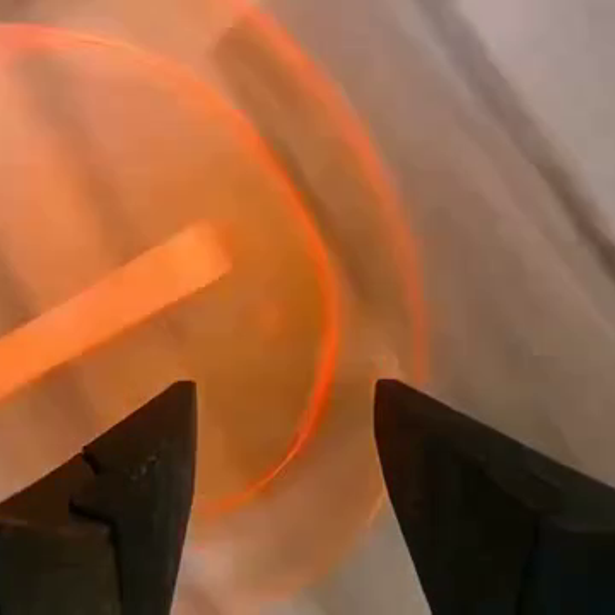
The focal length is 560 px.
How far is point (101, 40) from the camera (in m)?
0.122
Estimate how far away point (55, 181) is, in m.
0.141
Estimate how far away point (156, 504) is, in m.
0.072
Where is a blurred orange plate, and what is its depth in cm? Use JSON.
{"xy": [113, 292], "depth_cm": 14.3}
